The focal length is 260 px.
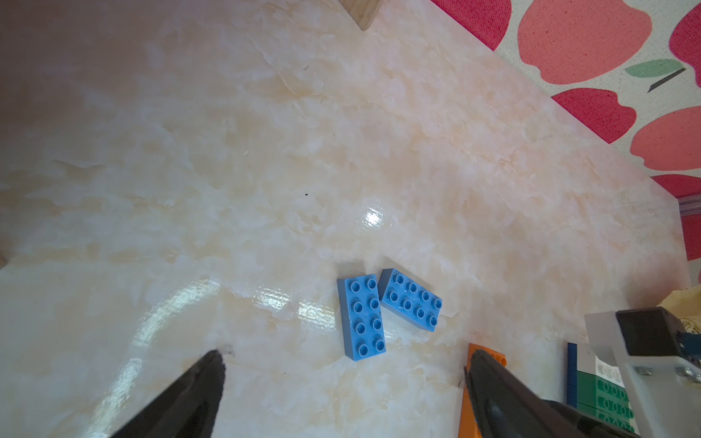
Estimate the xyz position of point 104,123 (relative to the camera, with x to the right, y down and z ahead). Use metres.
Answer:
(-0.188, -0.069, 0.195)

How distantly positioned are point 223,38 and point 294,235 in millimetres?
192

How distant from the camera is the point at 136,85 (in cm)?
20.9

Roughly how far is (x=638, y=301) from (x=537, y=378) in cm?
28.9

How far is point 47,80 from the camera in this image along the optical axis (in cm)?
18.7

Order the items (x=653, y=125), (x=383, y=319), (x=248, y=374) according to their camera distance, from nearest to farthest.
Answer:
(x=248, y=374) < (x=383, y=319) < (x=653, y=125)

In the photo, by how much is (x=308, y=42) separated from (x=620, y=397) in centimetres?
52.5

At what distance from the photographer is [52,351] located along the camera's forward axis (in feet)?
0.529

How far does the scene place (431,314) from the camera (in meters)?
0.253

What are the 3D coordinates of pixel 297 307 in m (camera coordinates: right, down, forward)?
(-0.046, 0.071, 0.224)

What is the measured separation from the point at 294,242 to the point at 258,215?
0.125 feet

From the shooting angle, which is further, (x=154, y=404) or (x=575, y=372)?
(x=575, y=372)

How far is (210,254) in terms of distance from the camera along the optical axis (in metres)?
0.206

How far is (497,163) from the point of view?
0.369m

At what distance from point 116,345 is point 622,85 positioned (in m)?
0.755

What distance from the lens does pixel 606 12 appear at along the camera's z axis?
376 millimetres

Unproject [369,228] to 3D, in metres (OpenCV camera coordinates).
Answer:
(0.019, 0.009, 0.267)

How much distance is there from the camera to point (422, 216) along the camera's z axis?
0.974 feet

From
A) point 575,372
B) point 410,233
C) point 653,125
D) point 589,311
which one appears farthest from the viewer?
point 653,125

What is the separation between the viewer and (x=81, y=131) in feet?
0.619

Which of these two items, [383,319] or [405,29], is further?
[405,29]

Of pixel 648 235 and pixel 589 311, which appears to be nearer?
pixel 589 311

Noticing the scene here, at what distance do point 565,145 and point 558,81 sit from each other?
118 millimetres
